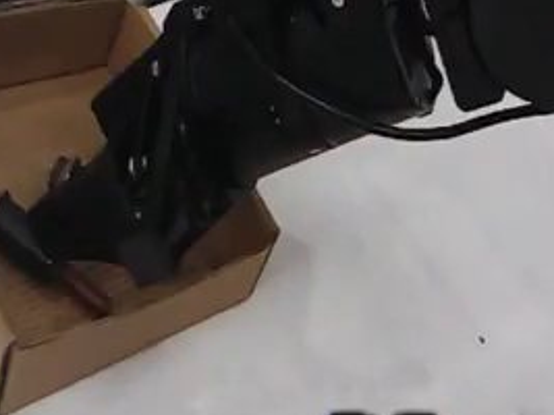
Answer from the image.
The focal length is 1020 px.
<question>Please tell me the depth of the point at (61, 216) as seen from the camera. Report lengths in cm. Leave out the unit.</question>
<answer>41.5</answer>
<question>how far is the point at (285, 113) from the point at (177, 368) in real life
Report lengths in cm. Leave out the unit.</question>
<answer>15.3</answer>
<question>What's the camera's distance to the point at (256, 137) (cm)? Leave out the unit.</question>
<answer>35.1</answer>
<question>Please identify which of the point at (285, 113) and the point at (177, 368) is nearest the camera.</question>
<answer>point at (285, 113)</answer>
<question>The point at (108, 9) — depth (cm)? Leave out the unit.</question>
<answer>49.9</answer>
